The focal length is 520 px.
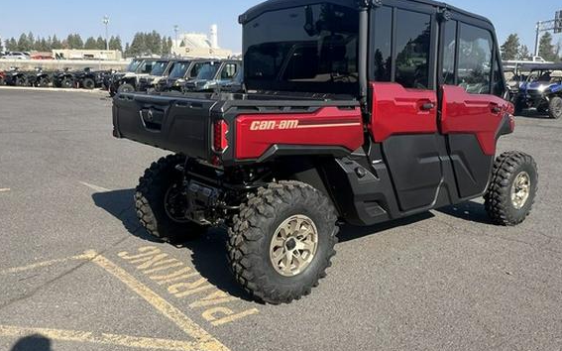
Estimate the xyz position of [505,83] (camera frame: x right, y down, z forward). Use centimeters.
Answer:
(253, -103, 578)

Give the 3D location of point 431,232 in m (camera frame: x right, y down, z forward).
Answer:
(1.64, 0.62, 5.61)

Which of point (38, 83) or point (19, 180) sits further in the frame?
point (38, 83)

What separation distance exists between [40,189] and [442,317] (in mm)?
5779

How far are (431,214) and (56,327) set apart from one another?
442 centimetres

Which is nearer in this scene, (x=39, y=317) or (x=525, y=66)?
(x=39, y=317)

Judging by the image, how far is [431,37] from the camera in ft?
15.1

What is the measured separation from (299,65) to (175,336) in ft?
8.47

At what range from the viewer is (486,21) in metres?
5.32

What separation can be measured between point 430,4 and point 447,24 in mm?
298

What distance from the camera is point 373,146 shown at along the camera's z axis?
429cm

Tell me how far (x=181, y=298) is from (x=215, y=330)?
57 cm

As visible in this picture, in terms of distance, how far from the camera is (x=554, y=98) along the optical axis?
19.7 metres

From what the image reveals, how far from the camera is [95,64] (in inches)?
2458

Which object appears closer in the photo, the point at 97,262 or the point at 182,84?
the point at 97,262

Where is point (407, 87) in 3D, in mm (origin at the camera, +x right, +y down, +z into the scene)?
(1106, -765, 4490)

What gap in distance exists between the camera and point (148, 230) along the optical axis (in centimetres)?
505

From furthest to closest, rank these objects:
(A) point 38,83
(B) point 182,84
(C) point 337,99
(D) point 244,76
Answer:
(A) point 38,83 > (B) point 182,84 > (D) point 244,76 > (C) point 337,99

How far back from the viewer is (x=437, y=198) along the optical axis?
494 centimetres

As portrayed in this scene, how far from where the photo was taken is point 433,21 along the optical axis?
461cm

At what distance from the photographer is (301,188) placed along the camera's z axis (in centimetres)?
389

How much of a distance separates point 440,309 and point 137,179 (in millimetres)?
5491

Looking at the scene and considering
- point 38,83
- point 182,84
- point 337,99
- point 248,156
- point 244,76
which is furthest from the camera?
point 38,83
